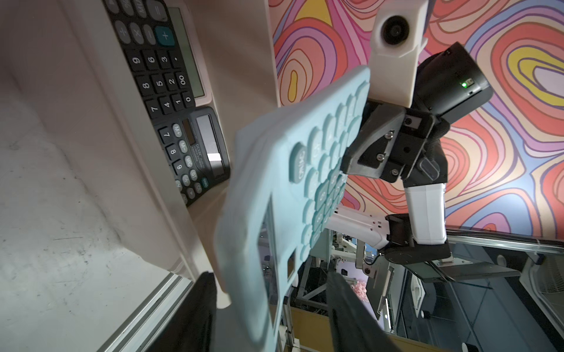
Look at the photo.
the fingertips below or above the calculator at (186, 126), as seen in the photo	below
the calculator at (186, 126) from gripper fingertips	235 millimeters
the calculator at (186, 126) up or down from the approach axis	up
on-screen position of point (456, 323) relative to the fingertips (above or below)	below
